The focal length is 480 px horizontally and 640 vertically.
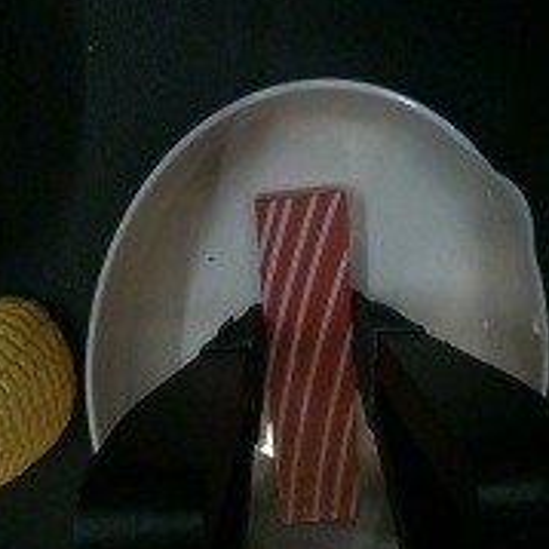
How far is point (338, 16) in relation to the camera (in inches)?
4.29

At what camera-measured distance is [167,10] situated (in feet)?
0.36

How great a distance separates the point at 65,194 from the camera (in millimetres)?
118

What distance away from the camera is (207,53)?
11.1 cm

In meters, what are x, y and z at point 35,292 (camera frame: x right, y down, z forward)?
(-0.060, 0.003, 0.122)

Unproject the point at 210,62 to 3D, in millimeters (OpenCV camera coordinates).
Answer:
(-15, -37, 111)

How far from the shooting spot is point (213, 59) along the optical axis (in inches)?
4.38

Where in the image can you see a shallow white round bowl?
[467, 277]

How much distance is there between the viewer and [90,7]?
110mm

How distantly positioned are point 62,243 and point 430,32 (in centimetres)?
9.6

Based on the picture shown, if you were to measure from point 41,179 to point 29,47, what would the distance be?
0.02 m

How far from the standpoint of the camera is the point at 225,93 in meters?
0.11

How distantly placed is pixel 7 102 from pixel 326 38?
7.6 cm

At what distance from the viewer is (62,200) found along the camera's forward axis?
0.387 ft

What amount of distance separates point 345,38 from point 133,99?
0.165ft
